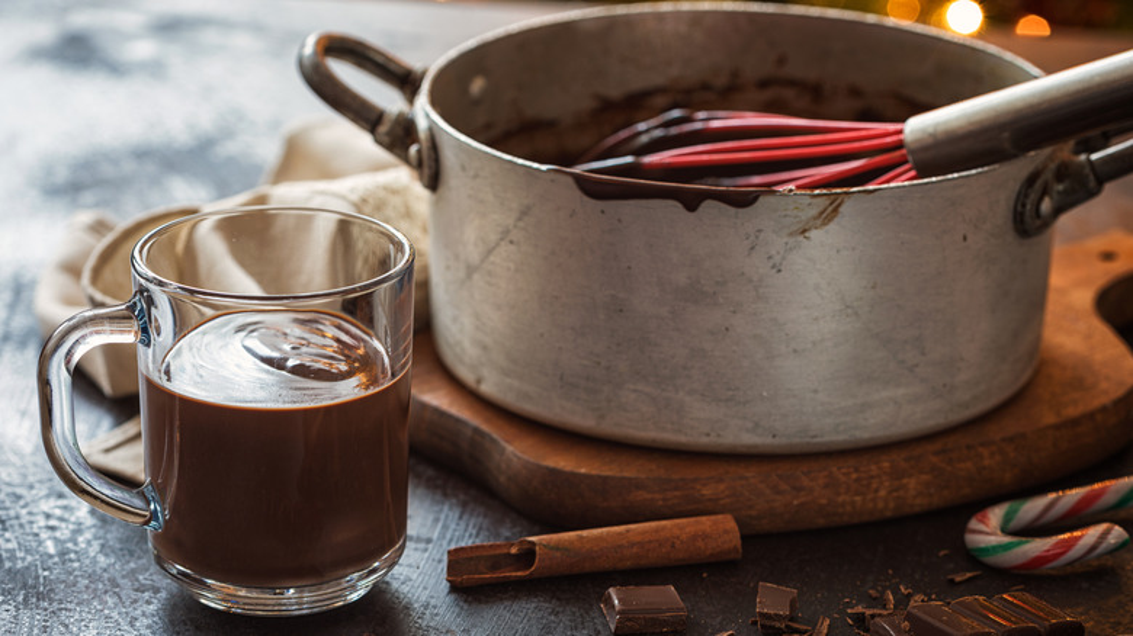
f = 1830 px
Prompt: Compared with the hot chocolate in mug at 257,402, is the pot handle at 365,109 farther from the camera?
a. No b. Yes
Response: b

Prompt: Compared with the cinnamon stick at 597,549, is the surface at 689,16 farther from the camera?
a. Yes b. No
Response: a

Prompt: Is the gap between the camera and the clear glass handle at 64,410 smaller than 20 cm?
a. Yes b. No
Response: b

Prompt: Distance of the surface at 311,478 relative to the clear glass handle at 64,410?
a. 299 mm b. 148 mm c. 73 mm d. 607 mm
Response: c

